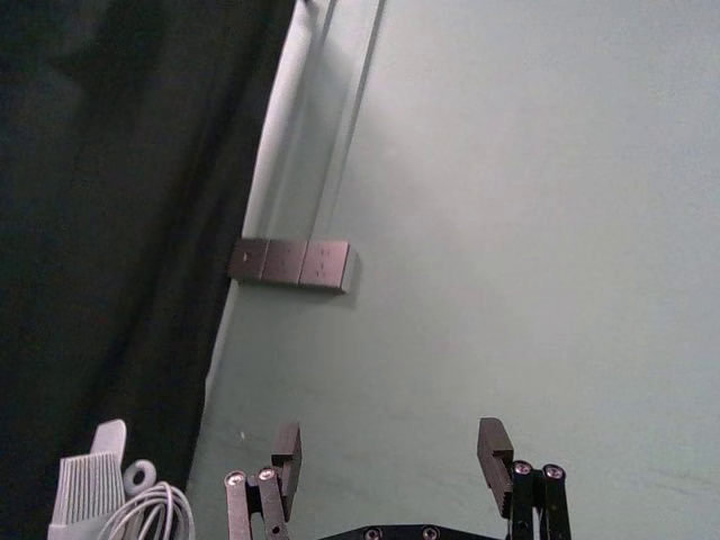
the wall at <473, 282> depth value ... 742 mm
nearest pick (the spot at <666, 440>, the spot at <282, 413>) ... The spot at <666, 440>
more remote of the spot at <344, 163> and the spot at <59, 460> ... The spot at <344, 163>
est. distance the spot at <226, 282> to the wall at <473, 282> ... 487 mm
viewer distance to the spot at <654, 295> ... 636 mm
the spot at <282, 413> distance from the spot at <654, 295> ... 629 mm
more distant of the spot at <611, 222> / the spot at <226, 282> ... The spot at <226, 282>
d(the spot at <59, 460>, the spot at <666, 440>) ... 904 mm
